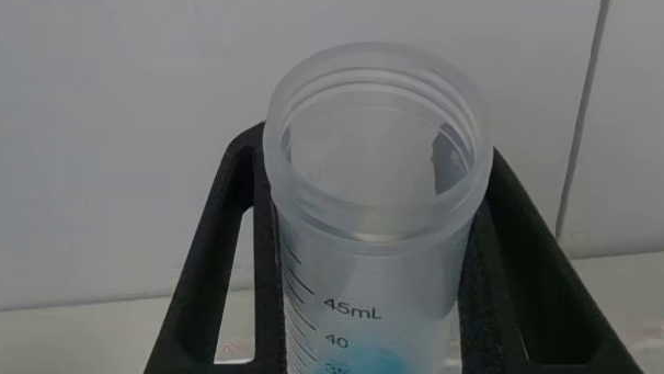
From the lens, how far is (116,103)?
0.298 metres

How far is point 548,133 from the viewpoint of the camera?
0.326 meters

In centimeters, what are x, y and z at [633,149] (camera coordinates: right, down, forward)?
(14.3, -1.8, 34.1)

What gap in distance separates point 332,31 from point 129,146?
10.5 cm

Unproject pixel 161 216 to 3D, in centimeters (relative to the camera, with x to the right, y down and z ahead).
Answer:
(-8.3, 1.4, 34.1)

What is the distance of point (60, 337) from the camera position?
35.8 cm

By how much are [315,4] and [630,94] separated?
149 mm

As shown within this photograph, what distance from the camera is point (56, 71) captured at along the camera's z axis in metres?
0.286

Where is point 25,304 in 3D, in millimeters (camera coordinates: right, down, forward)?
(-165, 63, 375)

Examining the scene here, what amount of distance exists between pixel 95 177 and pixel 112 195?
13 mm

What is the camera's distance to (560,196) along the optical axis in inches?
13.98

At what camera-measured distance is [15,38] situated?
0.276 m

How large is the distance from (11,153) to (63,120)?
0.103 ft

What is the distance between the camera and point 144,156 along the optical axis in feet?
1.037

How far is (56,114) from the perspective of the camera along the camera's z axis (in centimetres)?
29.9

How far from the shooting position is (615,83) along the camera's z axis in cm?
31.5
